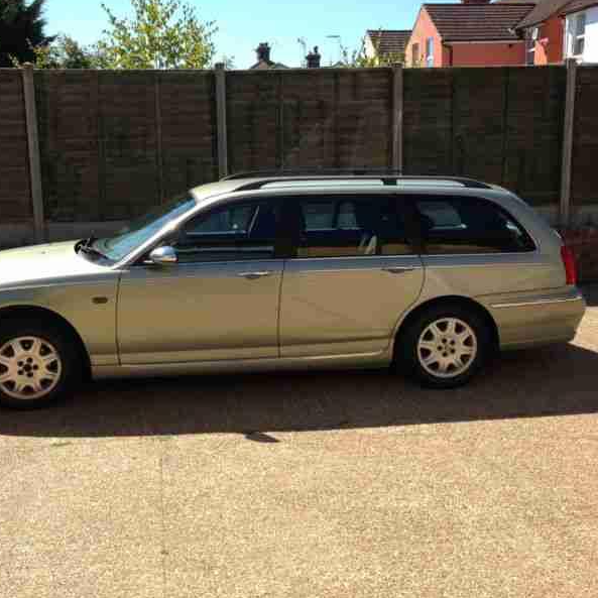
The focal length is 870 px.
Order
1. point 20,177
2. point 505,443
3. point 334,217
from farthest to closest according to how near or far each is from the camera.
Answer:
point 20,177, point 334,217, point 505,443

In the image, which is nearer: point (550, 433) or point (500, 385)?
point (550, 433)

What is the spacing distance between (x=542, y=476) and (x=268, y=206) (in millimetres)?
2708

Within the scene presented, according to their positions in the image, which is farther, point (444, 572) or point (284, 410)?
point (284, 410)

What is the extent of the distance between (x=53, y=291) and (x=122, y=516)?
2020 mm

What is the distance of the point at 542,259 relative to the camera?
6.58m

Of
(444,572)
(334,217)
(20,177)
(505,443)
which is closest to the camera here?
(444,572)

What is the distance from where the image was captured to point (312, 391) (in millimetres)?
6470

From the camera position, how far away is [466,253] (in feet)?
21.3

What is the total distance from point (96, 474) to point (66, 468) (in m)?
0.22

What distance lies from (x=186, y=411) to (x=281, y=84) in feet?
17.7

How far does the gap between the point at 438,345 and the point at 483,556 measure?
2.65 meters

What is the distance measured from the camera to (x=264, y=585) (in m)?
3.69

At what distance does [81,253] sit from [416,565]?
377 centimetres

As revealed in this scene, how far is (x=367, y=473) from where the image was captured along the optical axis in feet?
16.1

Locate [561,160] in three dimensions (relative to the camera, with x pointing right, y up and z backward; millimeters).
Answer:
(3254, 1715, -10820)

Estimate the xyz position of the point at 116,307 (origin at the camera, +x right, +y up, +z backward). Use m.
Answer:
(-1.24, -0.05, -5.88)

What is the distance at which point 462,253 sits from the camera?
6478mm

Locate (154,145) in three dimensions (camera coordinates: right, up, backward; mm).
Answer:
(-1690, 1795, -10139)

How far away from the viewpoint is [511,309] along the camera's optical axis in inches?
256

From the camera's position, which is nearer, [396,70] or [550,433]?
[550,433]

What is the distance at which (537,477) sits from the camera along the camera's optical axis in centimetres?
482

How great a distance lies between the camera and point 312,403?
6180 mm
